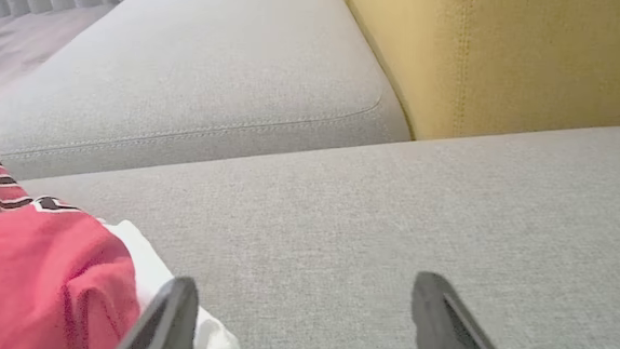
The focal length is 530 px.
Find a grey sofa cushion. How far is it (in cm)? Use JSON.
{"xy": [226, 69], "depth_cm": 66.5}
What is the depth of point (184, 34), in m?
0.81
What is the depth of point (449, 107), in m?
0.55
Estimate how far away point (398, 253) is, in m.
0.28
